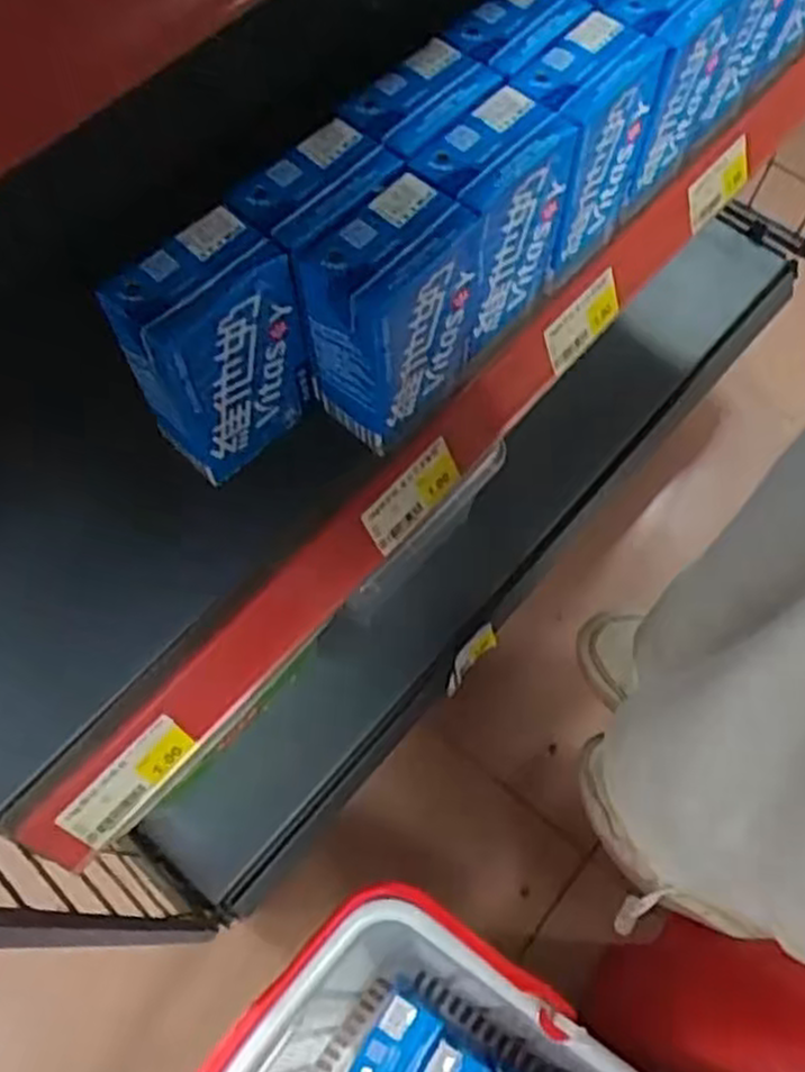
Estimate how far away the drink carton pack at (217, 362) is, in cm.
36.7
